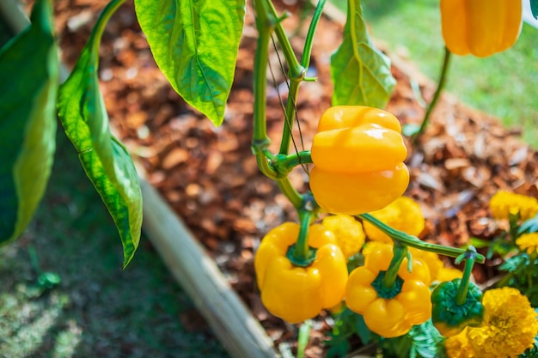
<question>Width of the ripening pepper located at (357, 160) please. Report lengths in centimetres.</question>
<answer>about 7.2cm</answer>
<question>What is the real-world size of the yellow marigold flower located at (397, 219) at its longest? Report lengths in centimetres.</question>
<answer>about 5.4cm</answer>
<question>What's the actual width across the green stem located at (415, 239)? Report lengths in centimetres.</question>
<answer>about 0.7cm</answer>
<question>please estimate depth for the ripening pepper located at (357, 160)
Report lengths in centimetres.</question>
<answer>about 71.2cm</answer>
